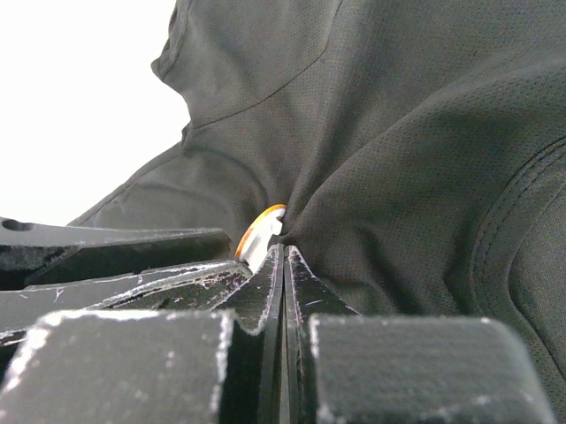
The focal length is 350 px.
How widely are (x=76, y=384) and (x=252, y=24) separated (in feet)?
0.63

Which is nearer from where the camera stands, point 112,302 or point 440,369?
point 440,369

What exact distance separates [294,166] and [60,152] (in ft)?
0.97

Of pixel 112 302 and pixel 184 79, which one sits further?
pixel 184 79

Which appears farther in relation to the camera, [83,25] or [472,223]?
[83,25]

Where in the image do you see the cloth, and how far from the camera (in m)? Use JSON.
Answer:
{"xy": [425, 133], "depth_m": 0.124}

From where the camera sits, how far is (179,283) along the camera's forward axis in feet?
0.40

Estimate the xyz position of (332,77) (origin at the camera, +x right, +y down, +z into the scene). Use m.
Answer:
(0.020, -0.062, 0.156)

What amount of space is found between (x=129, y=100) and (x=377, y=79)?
0.20 meters

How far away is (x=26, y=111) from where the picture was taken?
0.39 m

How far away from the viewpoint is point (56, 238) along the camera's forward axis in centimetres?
13.3

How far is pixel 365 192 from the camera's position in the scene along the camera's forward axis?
13.9 centimetres

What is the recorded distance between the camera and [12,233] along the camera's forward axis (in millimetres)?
130

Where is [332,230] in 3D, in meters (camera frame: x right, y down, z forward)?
(0.020, 0.007, 0.153)

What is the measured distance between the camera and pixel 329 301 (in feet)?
0.28

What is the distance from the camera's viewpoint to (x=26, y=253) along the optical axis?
123 millimetres

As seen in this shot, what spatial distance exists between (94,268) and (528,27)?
17.3 cm

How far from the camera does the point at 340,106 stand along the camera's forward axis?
0.495 feet
